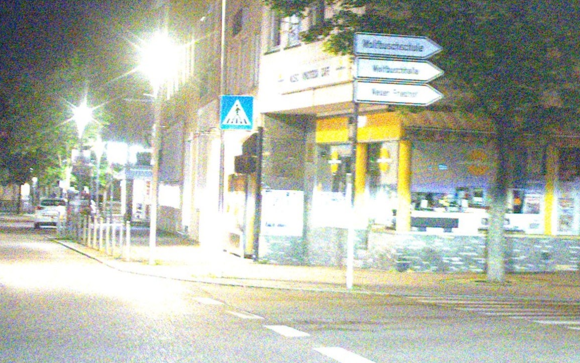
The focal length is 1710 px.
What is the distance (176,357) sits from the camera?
1447 centimetres

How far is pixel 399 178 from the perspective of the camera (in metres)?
33.8

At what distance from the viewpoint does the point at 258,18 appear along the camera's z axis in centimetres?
4288

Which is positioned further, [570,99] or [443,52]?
[570,99]

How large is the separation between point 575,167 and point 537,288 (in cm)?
712

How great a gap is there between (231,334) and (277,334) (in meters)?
0.46

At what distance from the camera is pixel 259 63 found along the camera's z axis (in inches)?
1782

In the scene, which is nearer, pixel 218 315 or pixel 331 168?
pixel 218 315

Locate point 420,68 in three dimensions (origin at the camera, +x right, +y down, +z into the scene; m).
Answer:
(2.03, -1.74, 26.60)

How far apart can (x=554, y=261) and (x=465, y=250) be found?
1844mm

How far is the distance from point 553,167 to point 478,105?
412 cm

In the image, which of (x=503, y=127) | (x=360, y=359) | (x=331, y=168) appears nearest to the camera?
(x=360, y=359)

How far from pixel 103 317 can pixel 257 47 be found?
26264 millimetres

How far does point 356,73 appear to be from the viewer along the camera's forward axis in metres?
32.4

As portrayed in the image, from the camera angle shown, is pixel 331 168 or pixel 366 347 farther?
pixel 331 168

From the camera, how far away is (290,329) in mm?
17653

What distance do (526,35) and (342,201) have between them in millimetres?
13533

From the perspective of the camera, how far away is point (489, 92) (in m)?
28.7

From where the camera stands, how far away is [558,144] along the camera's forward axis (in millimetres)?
31650

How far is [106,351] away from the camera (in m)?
14.9

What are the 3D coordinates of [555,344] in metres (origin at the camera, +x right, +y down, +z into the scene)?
(2.46, 1.50, 15.77)

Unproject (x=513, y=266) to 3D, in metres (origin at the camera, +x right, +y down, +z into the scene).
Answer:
(3.73, 1.40, 28.53)

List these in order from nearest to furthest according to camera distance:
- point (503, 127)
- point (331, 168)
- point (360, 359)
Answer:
point (360, 359)
point (503, 127)
point (331, 168)
